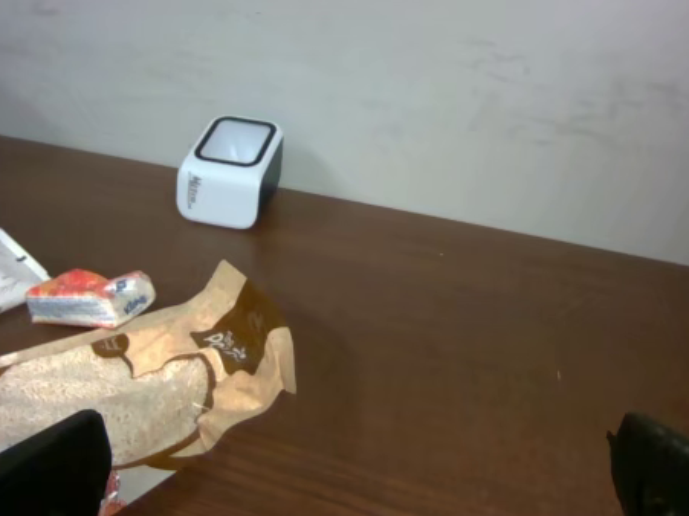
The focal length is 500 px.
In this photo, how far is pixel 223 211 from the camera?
20.82 inches

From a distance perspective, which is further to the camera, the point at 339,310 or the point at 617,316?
the point at 617,316

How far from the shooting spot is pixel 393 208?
63.3 centimetres

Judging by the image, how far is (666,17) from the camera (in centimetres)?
48.4

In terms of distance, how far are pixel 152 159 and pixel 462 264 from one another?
1.455 feet

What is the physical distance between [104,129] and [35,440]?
690mm

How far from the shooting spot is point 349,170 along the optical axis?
0.628 m

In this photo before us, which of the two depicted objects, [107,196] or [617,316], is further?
[107,196]

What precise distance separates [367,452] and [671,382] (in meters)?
0.263

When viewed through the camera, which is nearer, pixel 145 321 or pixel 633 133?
pixel 145 321

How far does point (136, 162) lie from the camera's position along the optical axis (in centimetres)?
67.5

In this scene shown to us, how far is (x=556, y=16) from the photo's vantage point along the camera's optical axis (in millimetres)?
504

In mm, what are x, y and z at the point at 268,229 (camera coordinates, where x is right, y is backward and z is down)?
(-83, -545, -31)

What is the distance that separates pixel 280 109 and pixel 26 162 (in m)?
0.335

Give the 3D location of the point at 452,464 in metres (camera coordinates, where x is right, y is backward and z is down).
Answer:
(0.066, -0.298, 0.126)

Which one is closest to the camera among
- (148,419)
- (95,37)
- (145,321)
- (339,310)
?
(148,419)

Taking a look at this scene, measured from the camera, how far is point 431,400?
0.345 meters

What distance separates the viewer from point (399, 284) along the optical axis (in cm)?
47.5

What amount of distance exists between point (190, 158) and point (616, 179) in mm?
479

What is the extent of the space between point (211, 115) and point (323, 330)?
369 mm

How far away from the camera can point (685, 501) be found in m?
0.073

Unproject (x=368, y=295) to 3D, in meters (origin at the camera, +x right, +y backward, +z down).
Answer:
(0.023, -0.453, 0.034)

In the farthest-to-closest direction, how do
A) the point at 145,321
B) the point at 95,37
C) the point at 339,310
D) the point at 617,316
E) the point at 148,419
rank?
the point at 95,37 → the point at 617,316 → the point at 339,310 → the point at 145,321 → the point at 148,419
